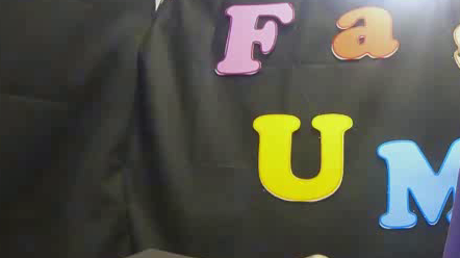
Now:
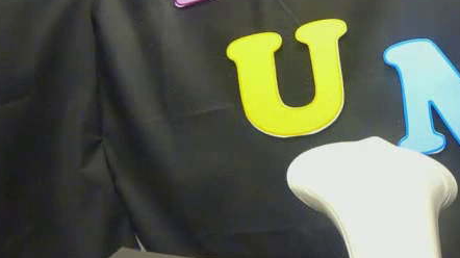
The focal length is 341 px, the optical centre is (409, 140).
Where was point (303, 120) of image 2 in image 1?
[306, 189]
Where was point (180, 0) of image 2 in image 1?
[221, 68]
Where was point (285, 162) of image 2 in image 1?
[285, 220]
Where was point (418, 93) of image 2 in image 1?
[400, 181]
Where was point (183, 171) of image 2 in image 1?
[194, 210]
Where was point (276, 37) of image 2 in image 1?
[296, 121]
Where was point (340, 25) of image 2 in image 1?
[348, 121]
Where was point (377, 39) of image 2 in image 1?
[374, 135]
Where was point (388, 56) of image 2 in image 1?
[381, 151]
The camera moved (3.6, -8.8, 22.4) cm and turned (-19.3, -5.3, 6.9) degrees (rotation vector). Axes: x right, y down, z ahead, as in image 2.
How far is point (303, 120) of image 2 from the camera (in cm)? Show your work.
Match in image 1: (306, 189)
Lens distortion: too large to triangulate
Depth by eye ≈ 80.4 cm
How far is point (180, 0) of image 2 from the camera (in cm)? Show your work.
Match in image 1: (221, 68)
Lens distortion: too large to triangulate
Depth by eye ≈ 68.9 cm
